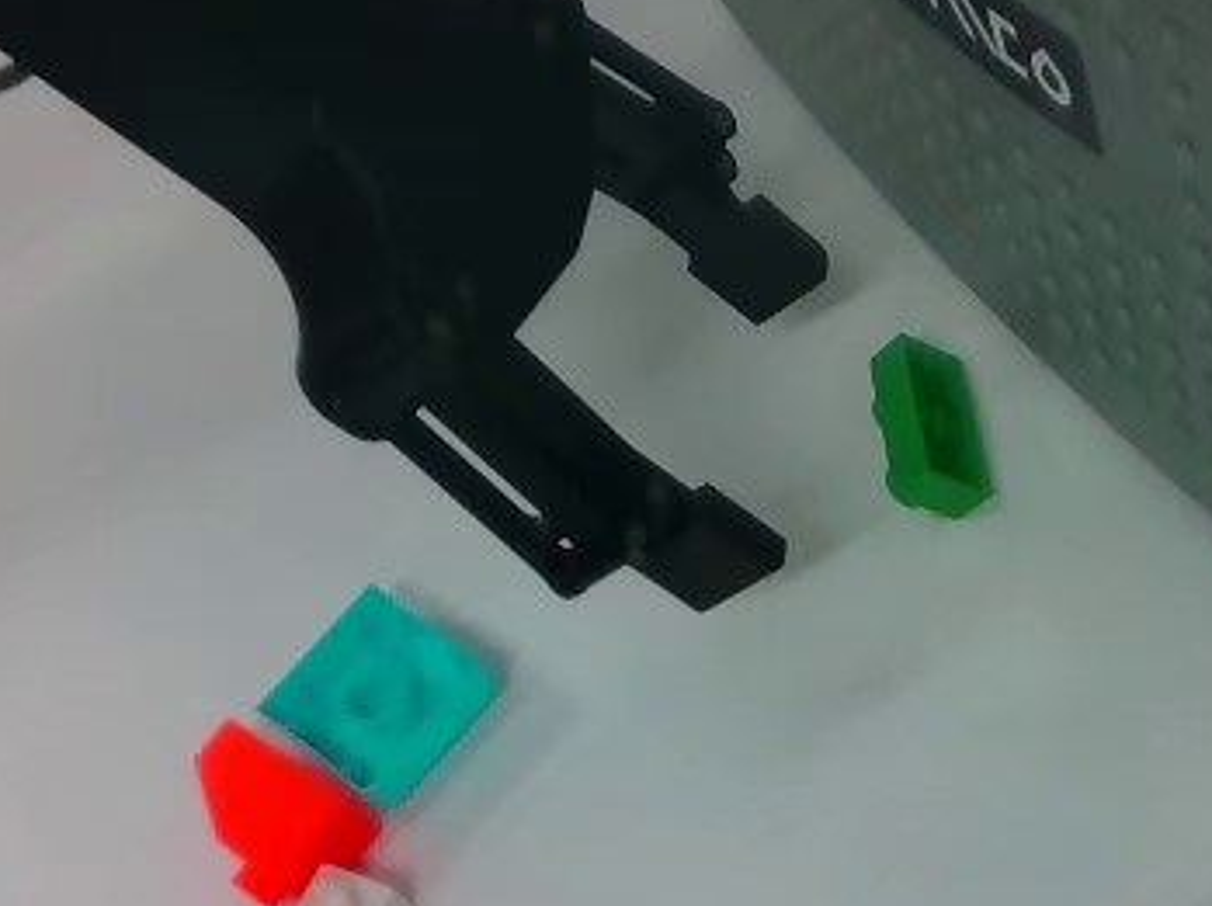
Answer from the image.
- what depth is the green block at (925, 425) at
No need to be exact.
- 15 in, roughly.
